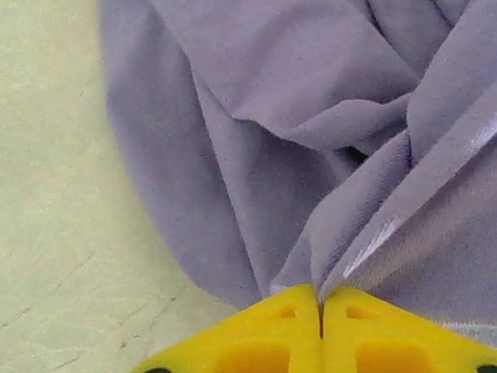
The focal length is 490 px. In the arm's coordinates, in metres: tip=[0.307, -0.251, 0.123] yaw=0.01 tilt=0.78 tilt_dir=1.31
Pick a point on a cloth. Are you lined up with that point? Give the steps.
Cloth: at (426, 97)
Going straight down, the gripper lands at: (252, 297)
Offset right in the picture ≈ 0.024 m
Offset up in the picture ≈ 0.046 m
Picture right, in the arm's axes = (cos(yaw), sin(yaw)) = (cos(0.01), sin(0.01)) = (1.000, 0.010)
Picture up, in the arm's axes = (-sin(yaw), cos(yaw)) = (-0.010, 1.000)
Move = offset right * picture right + offset up * picture up = 0.024 * (1.000, 0.010) + 0.046 * (-0.010, 1.000) = (0.024, 0.046) m
New position = tip + move = (0.307, -0.251) + (0.024, 0.046) = (0.331, -0.205) m
Distance to move = sqrt(0.024^2 + 0.046^2) = 0.052 m
Lined up (within 0.02 m)? 0.052 >= 0.02, so no
